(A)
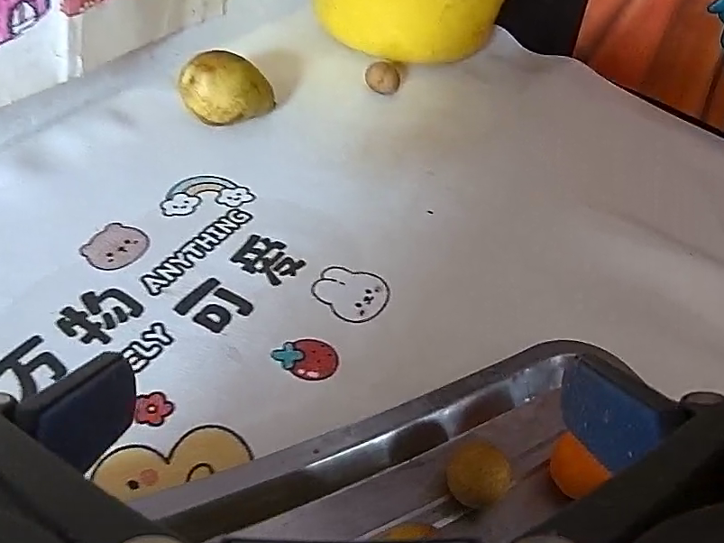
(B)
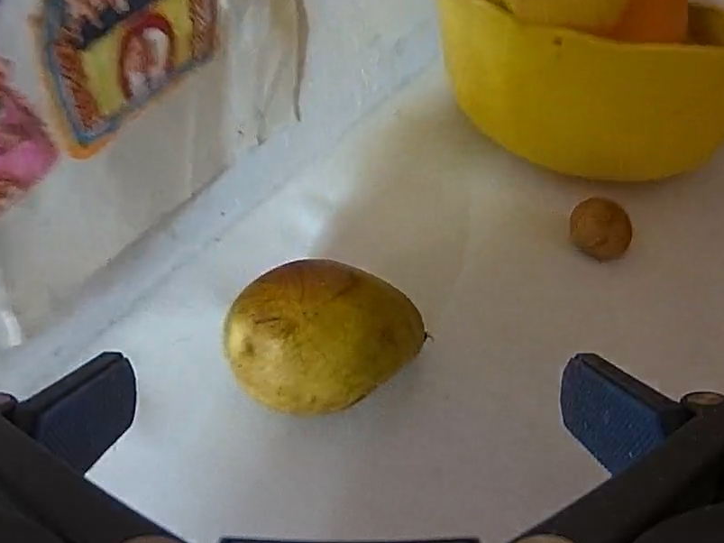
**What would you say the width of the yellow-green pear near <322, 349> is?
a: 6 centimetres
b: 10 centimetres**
a

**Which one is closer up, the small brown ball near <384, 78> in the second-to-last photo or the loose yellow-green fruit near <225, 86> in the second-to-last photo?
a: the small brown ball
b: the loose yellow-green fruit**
b

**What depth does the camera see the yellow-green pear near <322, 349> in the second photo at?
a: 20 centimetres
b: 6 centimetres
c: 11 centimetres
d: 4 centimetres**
a

